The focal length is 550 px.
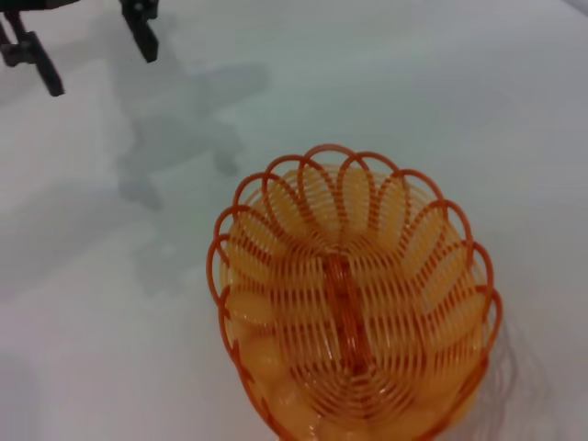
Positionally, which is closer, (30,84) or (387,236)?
(387,236)

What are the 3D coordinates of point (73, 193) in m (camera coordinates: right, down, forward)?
(-0.170, -0.022, 0.419)

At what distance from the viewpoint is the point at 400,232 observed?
0.325 meters

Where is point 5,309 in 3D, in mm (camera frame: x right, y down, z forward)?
(-183, 54, 348)

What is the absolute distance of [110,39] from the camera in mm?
580

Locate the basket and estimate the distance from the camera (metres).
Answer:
(355, 302), 0.301 metres

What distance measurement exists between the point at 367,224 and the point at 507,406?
0.125 m

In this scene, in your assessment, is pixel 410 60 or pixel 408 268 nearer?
pixel 408 268

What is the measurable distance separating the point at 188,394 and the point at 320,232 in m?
0.119

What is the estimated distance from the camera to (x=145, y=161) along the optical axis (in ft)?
1.446

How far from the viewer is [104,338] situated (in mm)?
328

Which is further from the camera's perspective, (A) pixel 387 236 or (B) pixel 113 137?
(B) pixel 113 137

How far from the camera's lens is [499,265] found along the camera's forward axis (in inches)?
13.73

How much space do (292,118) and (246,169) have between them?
0.073 meters

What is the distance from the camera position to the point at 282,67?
0.525 metres

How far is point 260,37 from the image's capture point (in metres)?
0.567

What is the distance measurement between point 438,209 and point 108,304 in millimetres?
206

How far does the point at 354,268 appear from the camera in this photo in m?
0.318
